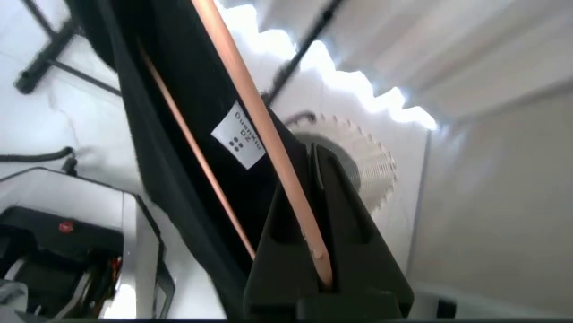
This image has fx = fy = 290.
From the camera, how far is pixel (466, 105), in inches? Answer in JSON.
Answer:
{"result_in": 47.6}
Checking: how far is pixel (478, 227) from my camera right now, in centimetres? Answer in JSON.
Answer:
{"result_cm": 104.6}
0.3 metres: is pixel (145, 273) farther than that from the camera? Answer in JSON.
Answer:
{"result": true}
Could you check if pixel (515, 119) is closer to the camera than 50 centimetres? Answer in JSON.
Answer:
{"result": false}
